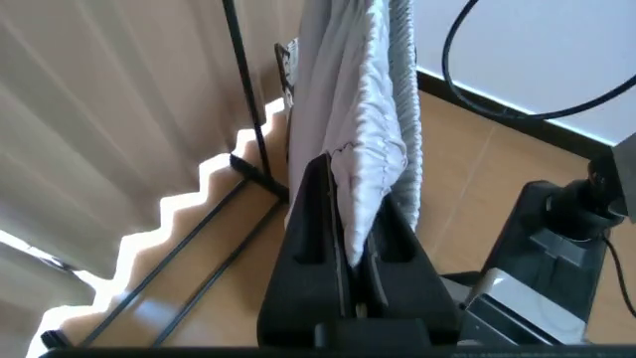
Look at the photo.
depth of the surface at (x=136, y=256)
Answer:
1028 millimeters
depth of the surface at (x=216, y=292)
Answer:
973 millimeters
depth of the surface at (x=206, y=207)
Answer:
1121 millimeters
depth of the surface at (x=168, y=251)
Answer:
1038 millimeters
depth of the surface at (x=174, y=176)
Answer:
1025 millimeters
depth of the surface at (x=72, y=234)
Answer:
813 millimeters
